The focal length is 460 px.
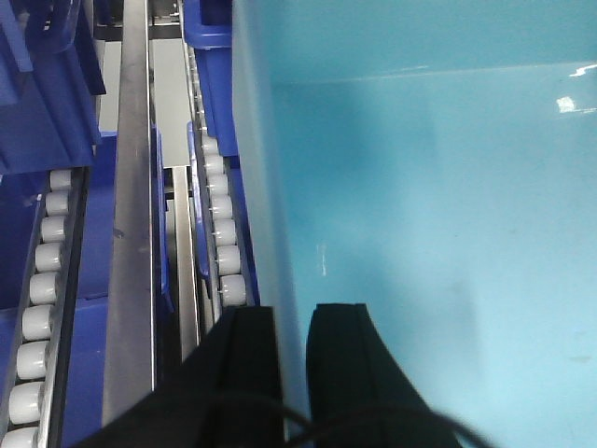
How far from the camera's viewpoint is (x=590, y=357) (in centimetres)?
19.8

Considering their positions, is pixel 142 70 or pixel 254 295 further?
pixel 142 70

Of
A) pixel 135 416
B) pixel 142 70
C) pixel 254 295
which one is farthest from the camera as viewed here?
pixel 142 70

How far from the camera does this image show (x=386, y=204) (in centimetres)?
21.0

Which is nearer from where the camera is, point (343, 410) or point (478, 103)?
point (343, 410)

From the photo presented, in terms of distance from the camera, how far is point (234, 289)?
0.467m

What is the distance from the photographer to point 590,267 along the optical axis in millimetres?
205

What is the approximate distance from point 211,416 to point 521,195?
186mm

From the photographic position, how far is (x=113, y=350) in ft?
1.184

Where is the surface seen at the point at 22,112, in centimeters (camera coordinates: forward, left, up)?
(46.8, 26.7, 9.2)

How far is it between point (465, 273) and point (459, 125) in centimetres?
6.8

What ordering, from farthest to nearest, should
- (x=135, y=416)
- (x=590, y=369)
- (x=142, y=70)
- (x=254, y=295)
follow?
(x=142, y=70) > (x=254, y=295) > (x=590, y=369) > (x=135, y=416)

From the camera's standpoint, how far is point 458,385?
208 millimetres

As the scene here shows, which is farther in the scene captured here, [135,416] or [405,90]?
[405,90]

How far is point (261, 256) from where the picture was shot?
0.508 feet

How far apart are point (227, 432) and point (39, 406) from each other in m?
0.386

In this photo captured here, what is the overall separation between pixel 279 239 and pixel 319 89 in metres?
0.128

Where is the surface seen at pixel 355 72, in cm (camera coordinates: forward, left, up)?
(22.8, -3.4, 6.5)

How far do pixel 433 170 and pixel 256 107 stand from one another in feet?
0.354

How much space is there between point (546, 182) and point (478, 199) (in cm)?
3.4

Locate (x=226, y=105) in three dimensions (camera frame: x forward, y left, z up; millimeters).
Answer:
(469, 63, 99)

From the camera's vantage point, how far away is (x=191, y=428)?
0.066 m

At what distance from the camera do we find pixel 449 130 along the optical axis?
0.216 meters
